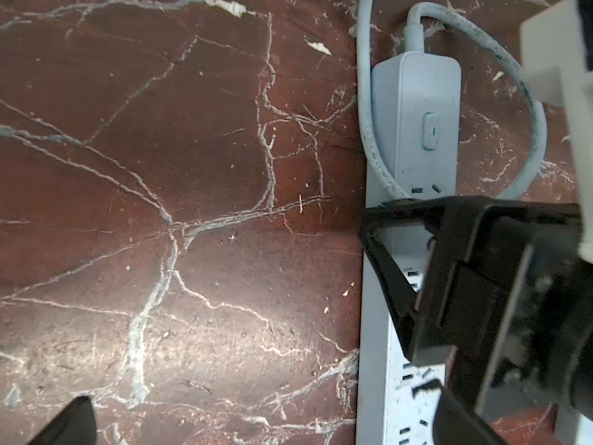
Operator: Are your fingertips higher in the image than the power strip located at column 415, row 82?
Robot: No.
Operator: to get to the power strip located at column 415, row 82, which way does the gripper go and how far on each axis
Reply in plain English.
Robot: To get to the power strip located at column 415, row 82: 8.0 cm to the right, 4.5 cm up and 14.2 cm forward.
